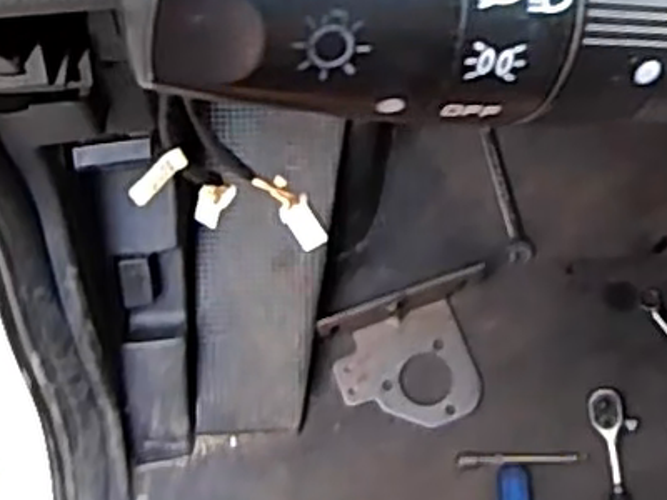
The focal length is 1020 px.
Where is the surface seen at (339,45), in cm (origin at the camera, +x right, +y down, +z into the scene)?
(0.1, -2.0, 9.7)

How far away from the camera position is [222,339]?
0.795 meters

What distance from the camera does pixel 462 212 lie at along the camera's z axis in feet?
2.866

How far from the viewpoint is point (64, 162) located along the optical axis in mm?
593

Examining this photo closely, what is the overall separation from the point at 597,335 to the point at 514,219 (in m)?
0.121

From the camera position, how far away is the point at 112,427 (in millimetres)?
760

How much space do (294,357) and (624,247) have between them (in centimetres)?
30.5

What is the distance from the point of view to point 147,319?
0.753 m

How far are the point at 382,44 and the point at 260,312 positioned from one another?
699 mm

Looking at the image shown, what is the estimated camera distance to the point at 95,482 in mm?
773

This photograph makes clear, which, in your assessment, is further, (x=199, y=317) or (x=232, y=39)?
(x=199, y=317)

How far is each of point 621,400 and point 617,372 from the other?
3.5 centimetres

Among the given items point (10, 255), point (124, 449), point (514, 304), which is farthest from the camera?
point (514, 304)

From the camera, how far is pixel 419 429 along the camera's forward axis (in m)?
0.813

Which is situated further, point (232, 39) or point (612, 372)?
point (612, 372)

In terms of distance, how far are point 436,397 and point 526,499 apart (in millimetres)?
105

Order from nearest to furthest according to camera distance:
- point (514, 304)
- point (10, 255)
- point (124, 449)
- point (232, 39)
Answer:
point (232, 39) → point (10, 255) → point (124, 449) → point (514, 304)

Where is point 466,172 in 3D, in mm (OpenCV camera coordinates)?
(116, -68, 876)

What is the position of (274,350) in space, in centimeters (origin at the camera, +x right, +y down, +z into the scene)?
(-4.5, 7.8, 79.5)

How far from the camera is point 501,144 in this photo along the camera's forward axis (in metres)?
0.889

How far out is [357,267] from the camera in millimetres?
848

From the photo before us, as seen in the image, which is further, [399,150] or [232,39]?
[399,150]

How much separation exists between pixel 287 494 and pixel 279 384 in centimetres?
8.4
